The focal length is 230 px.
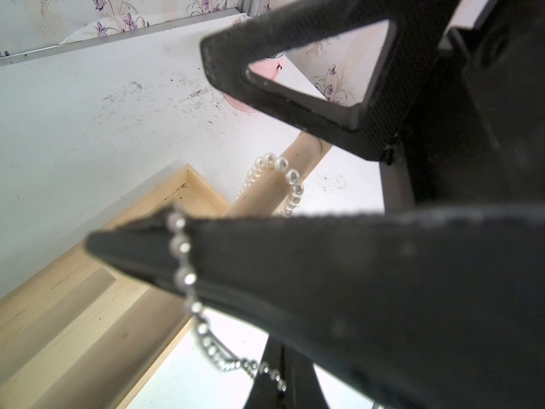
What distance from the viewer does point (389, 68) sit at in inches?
2.82

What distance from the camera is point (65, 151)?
1.096ft

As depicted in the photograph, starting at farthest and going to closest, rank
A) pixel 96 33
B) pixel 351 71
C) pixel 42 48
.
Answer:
pixel 351 71 > pixel 96 33 > pixel 42 48

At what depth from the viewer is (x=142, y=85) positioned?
0.413m

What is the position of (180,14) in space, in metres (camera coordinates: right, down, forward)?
(-0.207, -0.406, 0.532)

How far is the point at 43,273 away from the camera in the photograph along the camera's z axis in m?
0.248

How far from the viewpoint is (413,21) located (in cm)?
6.1

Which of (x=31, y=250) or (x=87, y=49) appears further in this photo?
(x=87, y=49)

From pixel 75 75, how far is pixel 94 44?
3.23 inches

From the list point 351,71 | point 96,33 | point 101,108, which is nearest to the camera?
point 101,108

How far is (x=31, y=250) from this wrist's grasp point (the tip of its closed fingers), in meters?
0.337

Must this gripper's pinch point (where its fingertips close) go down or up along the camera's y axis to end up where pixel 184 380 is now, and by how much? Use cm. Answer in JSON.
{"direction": "down", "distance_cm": 14.4}

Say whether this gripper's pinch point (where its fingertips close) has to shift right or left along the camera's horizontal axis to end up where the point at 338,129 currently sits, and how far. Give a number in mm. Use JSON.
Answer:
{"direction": "right", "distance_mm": 21}

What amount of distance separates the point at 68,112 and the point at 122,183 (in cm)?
13.1

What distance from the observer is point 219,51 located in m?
0.074

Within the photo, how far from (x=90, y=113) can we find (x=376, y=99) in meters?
0.432

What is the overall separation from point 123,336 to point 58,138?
37.9cm

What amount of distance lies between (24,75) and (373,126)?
50.3 cm

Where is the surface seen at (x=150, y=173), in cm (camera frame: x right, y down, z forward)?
(-18.2, -4.3, 35.8)

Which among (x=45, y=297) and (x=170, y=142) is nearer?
(x=45, y=297)

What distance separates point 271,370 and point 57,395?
6.4 centimetres

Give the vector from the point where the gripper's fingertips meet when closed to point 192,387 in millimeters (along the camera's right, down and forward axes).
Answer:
(-99, 152, 183)

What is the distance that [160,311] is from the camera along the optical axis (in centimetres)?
8.5

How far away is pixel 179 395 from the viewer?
27.2cm

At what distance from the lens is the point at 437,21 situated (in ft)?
0.197

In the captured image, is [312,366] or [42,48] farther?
[42,48]

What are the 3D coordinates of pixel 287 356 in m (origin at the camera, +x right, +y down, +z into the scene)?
(0.005, 0.046, 0.074)
